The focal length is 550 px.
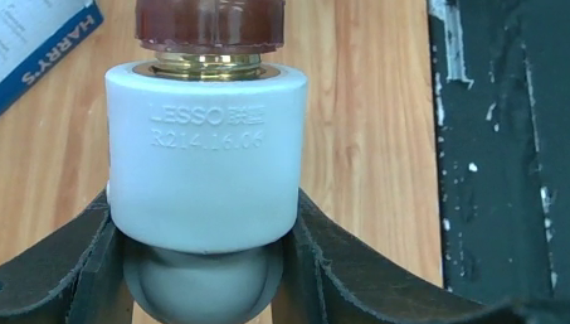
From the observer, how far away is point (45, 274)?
78mm

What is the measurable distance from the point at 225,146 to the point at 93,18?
36.6cm

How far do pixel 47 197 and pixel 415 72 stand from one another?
0.948 feet

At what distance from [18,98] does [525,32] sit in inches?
15.31

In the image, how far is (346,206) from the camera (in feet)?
1.269

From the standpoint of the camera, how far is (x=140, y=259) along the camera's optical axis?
0.349 ft

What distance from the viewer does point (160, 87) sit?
91mm

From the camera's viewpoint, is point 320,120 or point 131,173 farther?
point 320,120

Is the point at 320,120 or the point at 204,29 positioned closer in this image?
the point at 204,29

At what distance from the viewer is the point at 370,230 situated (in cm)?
38.2

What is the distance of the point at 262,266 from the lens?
11.0cm

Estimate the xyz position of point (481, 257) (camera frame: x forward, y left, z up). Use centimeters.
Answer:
(37.4, -12.4, -6.1)

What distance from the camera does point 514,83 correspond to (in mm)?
404

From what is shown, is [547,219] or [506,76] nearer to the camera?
[547,219]

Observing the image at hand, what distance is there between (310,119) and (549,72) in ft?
0.553

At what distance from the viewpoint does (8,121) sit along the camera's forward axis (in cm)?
40.6

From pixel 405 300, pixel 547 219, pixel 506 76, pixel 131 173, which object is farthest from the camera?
pixel 506 76

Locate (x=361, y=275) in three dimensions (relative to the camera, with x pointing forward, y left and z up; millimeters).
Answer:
(88, -11, -17)

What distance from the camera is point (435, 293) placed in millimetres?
81

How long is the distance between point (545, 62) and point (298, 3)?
18.1cm

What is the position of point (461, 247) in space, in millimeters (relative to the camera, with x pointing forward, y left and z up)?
(377, -112, -55)

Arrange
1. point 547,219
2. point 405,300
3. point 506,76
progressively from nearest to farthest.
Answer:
point 405,300 < point 547,219 < point 506,76

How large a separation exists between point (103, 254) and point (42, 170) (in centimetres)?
34.4
